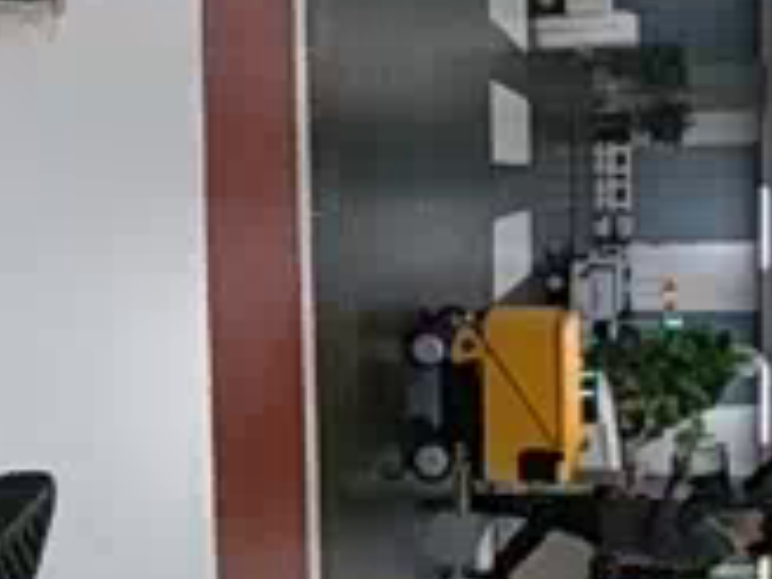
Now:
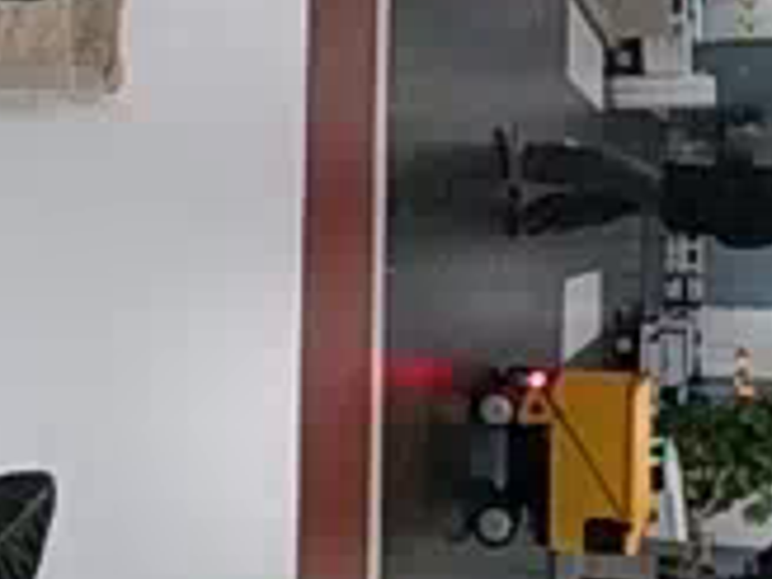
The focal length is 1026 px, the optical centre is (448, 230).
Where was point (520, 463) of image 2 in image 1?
[454, 401]
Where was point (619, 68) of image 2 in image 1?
[541, 8]
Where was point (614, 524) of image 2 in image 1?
[547, 455]
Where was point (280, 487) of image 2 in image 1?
[191, 407]
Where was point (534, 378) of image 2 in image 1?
[465, 318]
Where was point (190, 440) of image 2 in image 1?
[99, 362]
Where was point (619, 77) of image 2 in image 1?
[542, 18]
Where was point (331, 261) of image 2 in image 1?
[256, 208]
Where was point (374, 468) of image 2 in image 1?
[308, 411]
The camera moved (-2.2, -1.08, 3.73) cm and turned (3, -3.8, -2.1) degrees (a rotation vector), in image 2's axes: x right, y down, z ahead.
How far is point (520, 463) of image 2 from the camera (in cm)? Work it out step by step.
Same point in image 1: (454, 401)
Lens distortion: small
With the camera's turn undone = (454, 401) rotated by (-3, 3.8, 2.1) degrees = (515, 459)
Shift in x = 515 - 520 = -5 px, too small to triangulate
Estimated depth: about 450.2 cm
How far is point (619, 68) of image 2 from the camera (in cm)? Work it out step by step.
Same point in image 1: (541, 8)
Lens distortion: small
With the camera's turn undone = (541, 8) rotated by (-3, 3.8, 2.1) degrees = (616, 67)
Shift in x = 616 - 619 = -3 px, too small to triangulate
Estimated depth: about 921.4 cm
